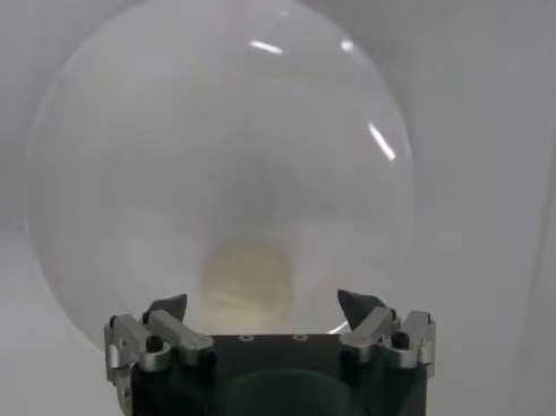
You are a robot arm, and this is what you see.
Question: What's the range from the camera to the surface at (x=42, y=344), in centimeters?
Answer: That's 27.5 centimeters.

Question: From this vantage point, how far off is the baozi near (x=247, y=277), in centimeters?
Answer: The depth is 32.0 centimeters.

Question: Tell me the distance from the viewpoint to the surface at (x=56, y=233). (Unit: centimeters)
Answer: Its depth is about 25.8 centimeters.

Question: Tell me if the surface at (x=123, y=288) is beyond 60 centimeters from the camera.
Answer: no

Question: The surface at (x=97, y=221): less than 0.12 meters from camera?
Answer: no

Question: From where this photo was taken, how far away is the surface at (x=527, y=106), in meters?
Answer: Roughly 0.410 meters.

